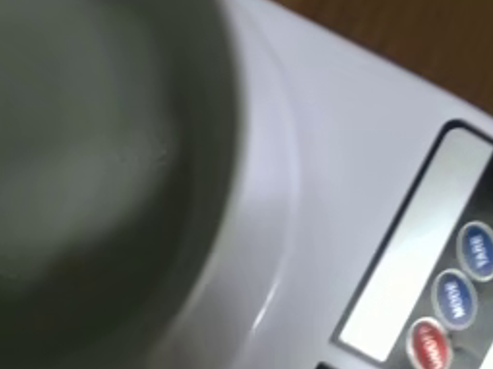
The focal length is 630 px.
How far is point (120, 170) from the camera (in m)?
0.15
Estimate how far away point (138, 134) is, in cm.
14.7
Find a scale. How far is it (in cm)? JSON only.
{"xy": [426, 242], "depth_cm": 16.6}
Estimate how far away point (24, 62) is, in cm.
15.0
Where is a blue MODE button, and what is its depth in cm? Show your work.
Location: (476, 238)
Opposite edges: (478, 221), (478, 281)
Apparent size = 281 - 221 = 60 px
Real size ~ 1.6 cm
Depth = focal length * real size / apparent size = 630 * 1.6 / 60 = 16.8 cm
